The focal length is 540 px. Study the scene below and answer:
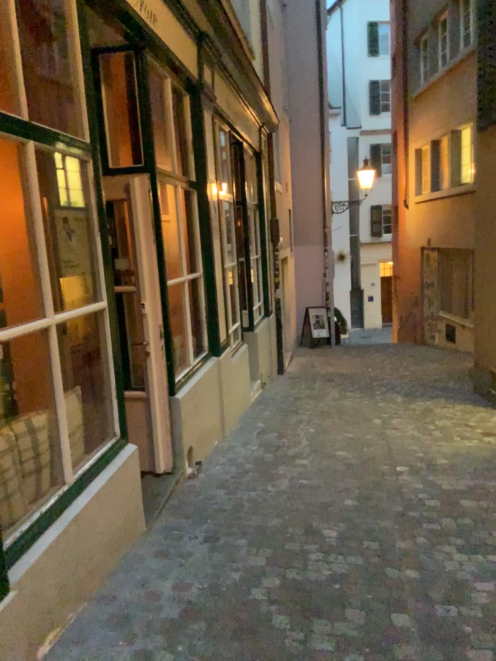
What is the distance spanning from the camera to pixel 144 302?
142 inches

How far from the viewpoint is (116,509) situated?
2.75 metres

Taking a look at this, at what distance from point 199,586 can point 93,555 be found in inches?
19.7

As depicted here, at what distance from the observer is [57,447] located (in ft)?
7.77

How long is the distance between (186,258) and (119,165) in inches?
50.7

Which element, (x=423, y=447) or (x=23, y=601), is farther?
(x=423, y=447)

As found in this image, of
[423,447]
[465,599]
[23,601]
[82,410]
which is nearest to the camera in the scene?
[23,601]

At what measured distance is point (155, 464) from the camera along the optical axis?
12.6ft

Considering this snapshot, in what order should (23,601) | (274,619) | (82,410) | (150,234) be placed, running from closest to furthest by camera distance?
(23,601)
(274,619)
(82,410)
(150,234)

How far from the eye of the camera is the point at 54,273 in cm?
252

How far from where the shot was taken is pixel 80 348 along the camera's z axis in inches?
106

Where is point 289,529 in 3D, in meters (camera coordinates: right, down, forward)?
(0.24, 1.18, 3.11)

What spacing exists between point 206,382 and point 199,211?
4.95ft

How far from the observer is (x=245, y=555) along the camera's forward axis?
2.80m

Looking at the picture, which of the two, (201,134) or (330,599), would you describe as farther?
(201,134)

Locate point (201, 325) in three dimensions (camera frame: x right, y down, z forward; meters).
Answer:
(-0.39, 0.02, 4.72)

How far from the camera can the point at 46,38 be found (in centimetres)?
253

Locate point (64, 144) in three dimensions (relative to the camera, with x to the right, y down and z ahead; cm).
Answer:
(-78, -77, 234)

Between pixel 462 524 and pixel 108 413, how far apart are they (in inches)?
83.9

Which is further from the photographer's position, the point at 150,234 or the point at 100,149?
the point at 150,234

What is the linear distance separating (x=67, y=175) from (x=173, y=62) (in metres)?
1.98

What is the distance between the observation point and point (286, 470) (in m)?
4.13

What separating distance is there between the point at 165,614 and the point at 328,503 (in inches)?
58.7
